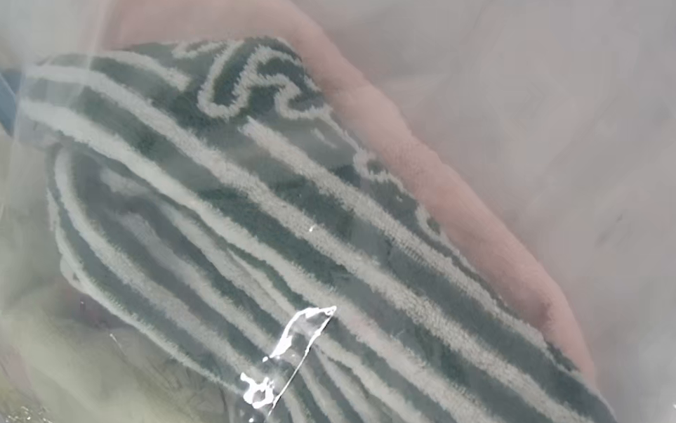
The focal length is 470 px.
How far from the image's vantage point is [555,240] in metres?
0.181

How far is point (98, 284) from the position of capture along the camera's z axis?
181 millimetres

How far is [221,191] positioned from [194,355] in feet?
0.208

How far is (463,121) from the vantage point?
0.641 feet

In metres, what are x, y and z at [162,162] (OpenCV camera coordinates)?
(-0.058, -0.014, 0.170)

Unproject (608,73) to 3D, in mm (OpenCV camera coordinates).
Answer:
(99, -47, 167)

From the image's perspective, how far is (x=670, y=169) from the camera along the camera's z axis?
15.8 centimetres

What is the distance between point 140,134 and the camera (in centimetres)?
17.3

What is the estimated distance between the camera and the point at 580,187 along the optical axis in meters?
0.174

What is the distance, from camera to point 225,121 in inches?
6.71

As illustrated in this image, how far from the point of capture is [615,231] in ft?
0.555

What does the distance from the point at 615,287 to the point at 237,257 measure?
0.144 meters

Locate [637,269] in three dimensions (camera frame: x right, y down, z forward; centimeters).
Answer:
(11.5, 2.0, 16.6)

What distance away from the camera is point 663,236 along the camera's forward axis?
0.161 m

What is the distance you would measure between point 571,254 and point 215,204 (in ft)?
0.443

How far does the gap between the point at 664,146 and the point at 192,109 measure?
16.6cm
